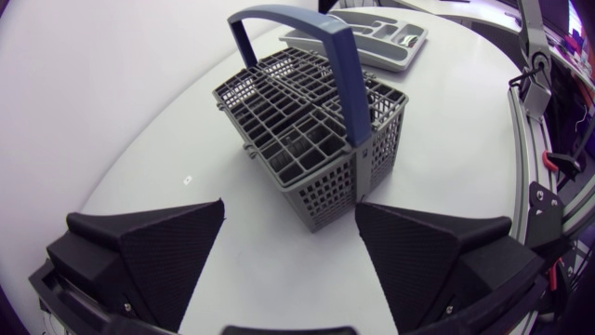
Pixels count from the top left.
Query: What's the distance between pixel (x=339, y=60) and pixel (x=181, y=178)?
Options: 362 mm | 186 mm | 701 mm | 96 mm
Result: 362 mm
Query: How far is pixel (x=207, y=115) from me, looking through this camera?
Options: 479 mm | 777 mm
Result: 479 mm
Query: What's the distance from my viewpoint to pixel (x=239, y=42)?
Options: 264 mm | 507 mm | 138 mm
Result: 264 mm
